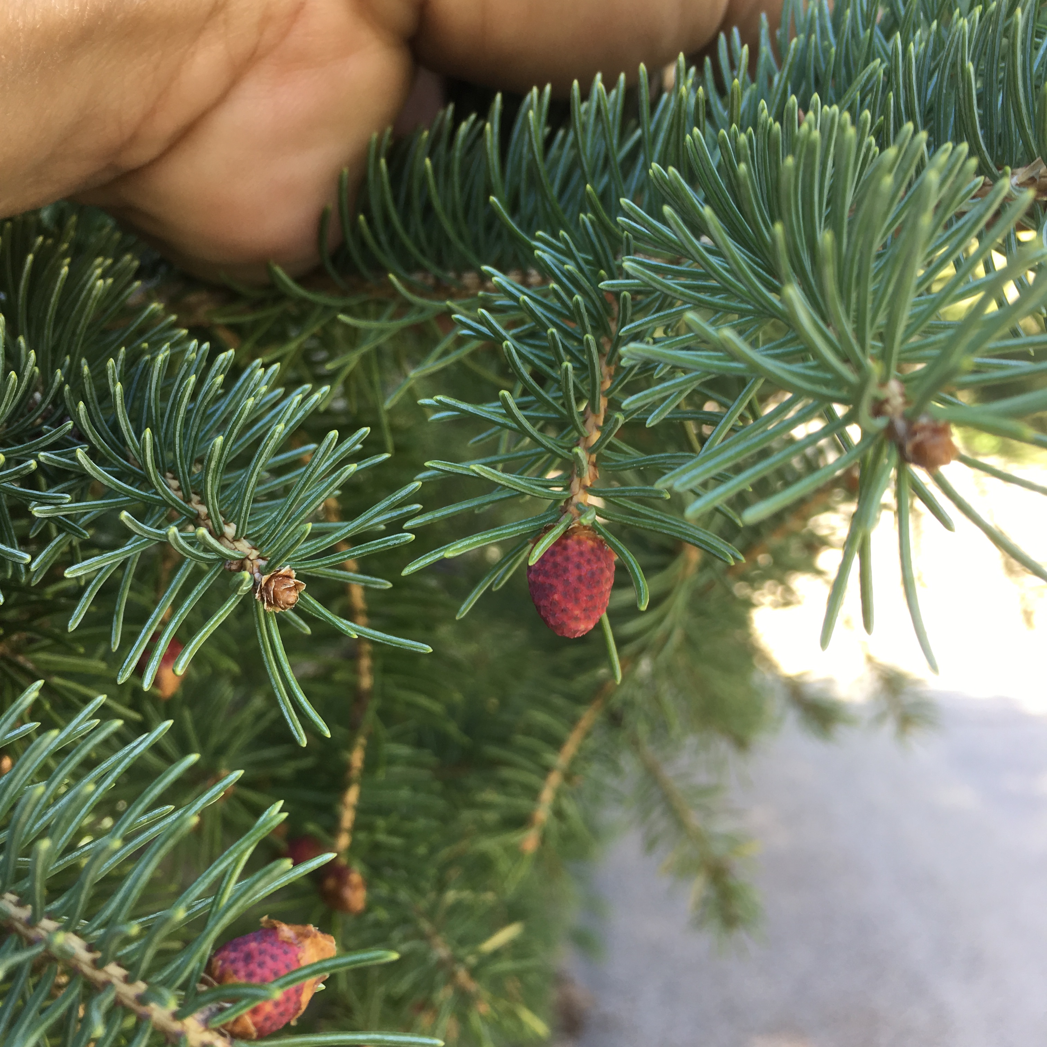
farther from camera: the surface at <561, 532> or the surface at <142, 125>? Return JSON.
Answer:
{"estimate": "surface at <142, 125>"}
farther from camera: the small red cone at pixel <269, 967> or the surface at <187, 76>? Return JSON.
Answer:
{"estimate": "surface at <187, 76>"}
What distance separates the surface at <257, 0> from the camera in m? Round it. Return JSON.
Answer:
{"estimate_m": 0.14}
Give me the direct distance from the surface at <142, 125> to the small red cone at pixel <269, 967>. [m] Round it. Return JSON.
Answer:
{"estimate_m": 0.11}
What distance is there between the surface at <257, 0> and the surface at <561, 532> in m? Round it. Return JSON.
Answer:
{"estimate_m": 0.08}
